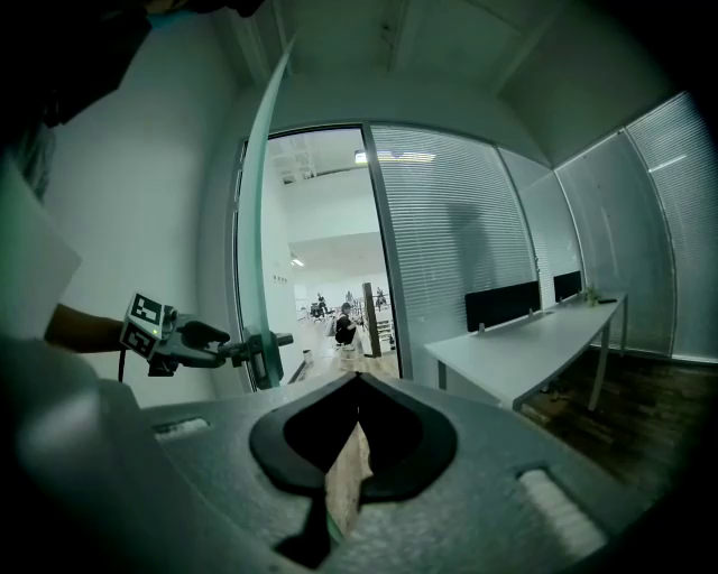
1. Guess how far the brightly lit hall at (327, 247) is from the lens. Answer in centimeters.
307.8 cm
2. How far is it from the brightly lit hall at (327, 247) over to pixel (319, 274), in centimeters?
53.8 cm
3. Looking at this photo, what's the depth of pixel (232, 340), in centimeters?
79.6 cm
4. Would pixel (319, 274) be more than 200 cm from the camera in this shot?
Yep
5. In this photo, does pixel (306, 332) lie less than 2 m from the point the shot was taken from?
Nope
